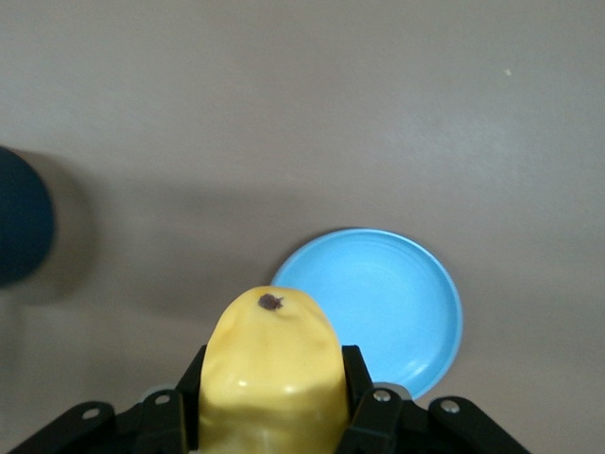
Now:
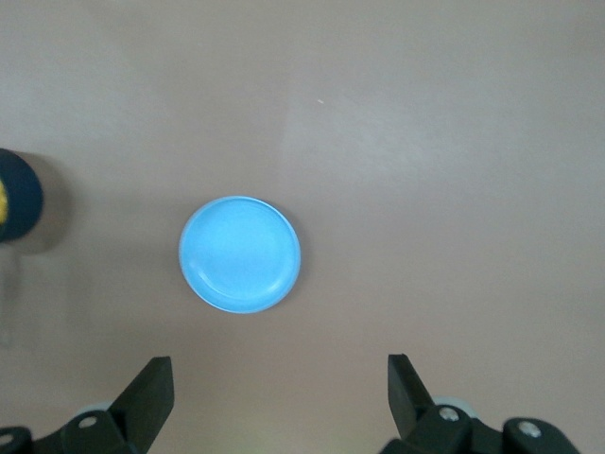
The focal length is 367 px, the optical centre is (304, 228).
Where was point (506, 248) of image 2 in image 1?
out of view
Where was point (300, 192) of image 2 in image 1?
[461, 220]
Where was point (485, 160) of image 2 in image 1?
out of view
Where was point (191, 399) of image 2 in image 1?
out of view
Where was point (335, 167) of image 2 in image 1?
[522, 181]
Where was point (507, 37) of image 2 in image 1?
out of view
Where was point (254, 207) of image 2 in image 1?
[388, 244]
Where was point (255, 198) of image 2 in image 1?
[387, 228]
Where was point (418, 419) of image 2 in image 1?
on the gripper
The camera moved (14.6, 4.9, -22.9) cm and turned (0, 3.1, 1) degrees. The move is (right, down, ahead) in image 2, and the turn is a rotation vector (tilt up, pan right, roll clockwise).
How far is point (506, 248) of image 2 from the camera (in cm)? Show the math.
Same point in image 1: out of view, so can't triangulate
Depth: about 61.5 cm
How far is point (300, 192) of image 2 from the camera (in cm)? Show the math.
Same point in image 1: (461, 220)
Lens distortion: small
Without the rotation = (461, 220) rotated by (0, -3.1, -1) degrees = (438, 218)
Parallax in x = 438 - 300 = 138 px
Pixels from centre = 438 - 304 = 134 px
Depth = (focal length * move right - pixels from centre * move ahead) / parallax = (367 * 14.6 - 134 * (-22.9)) / 138 = (5358.2 - (-3068.6)) / 138 = 8426.8 / 138 = 61.1 cm
